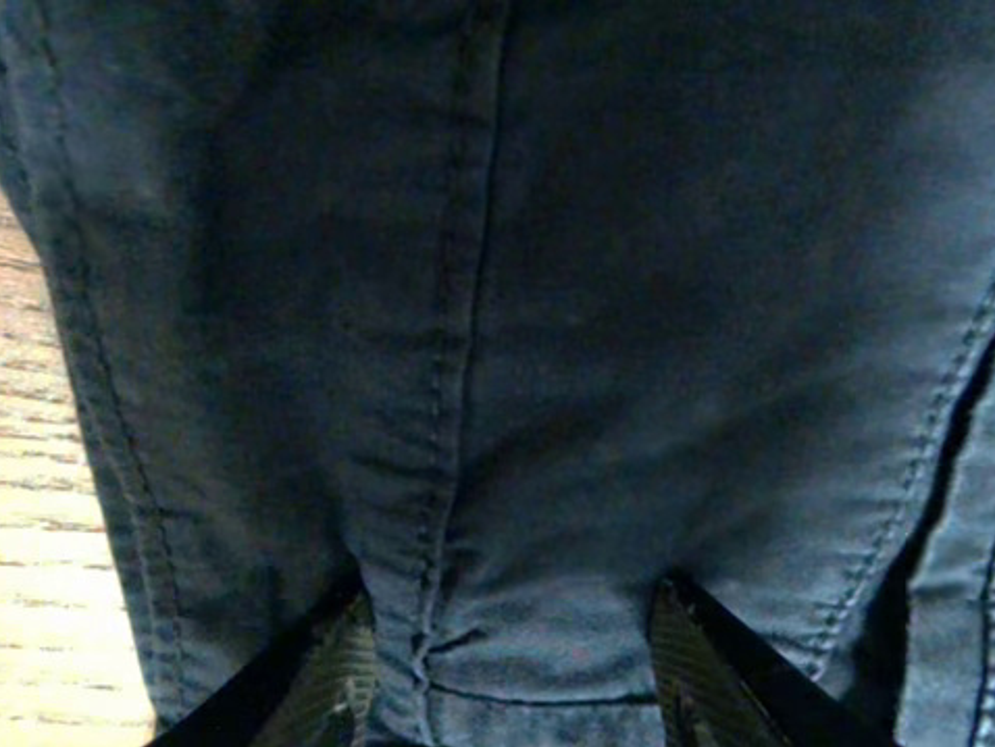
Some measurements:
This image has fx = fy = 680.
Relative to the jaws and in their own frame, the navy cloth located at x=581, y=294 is 1.0 centimeters to the right, 4.5 centimeters up and 0.8 centimeters forward.
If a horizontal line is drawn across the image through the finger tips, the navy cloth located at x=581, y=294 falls above it.
